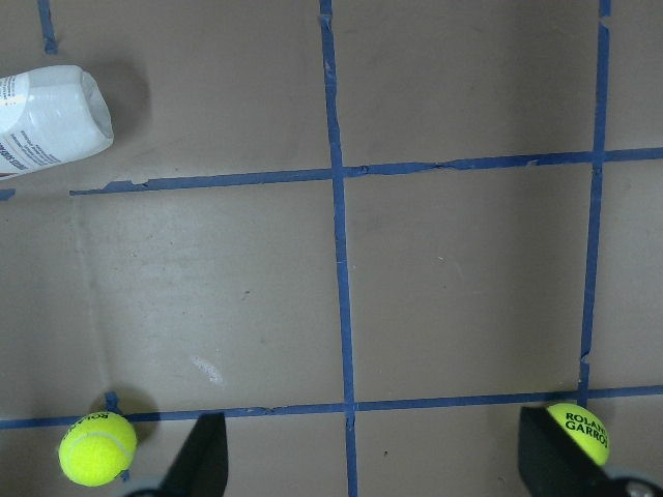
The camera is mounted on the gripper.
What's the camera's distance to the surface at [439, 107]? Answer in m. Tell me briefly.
The surface at [439, 107] sits about 0.425 m away.
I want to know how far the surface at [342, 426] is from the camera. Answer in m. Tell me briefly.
Roughly 0.497 m.
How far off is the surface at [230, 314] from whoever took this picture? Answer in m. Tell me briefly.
Estimated at 0.470 m.
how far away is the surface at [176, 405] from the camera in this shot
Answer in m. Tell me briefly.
Estimated at 0.492 m.
